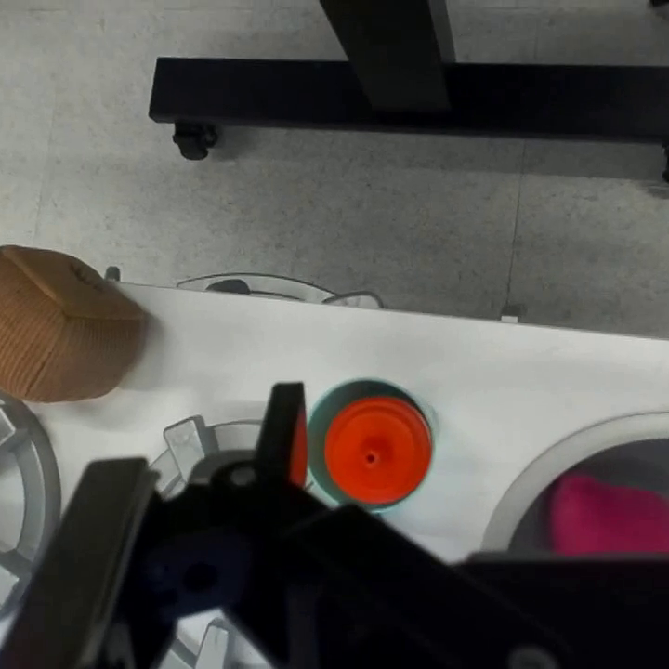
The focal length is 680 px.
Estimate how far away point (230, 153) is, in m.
0.849
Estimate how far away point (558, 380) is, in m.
0.303
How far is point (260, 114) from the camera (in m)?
0.748
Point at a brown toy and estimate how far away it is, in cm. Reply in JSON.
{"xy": [43, 323], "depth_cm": 27.8}
